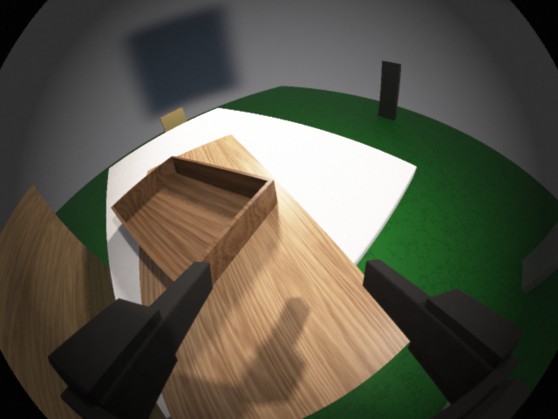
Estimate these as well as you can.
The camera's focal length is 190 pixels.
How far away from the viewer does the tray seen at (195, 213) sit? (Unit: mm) 291 millimeters.
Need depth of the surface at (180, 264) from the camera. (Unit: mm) 226 millimeters.
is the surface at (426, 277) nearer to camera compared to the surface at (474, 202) Yep.
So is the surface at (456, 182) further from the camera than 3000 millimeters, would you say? Nope.
